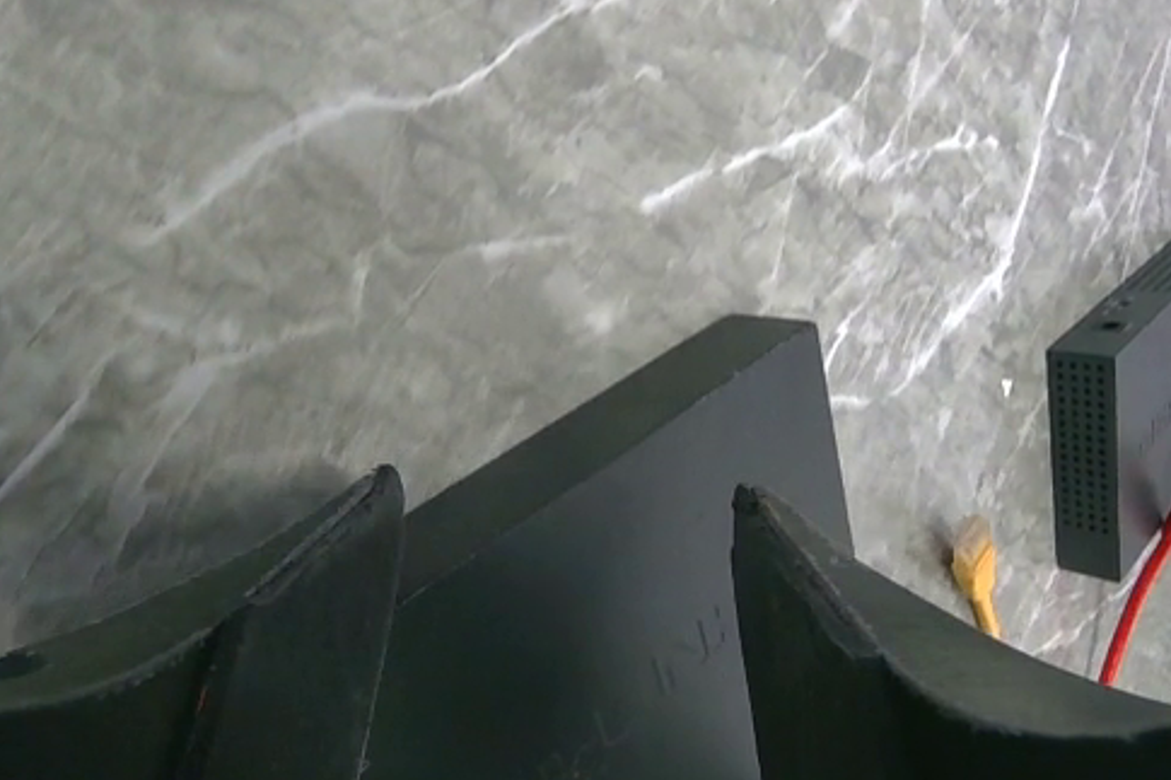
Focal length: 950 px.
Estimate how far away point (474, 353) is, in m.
0.181
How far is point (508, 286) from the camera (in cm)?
18.5
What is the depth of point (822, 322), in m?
0.258
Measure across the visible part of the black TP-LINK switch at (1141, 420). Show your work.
Real span ≈ 12.9 cm
Edges: (1137, 557), (1147, 262)
Apparent span = sqrt((1147 - 1137)^2 + (557 - 262)^2) = 295 px
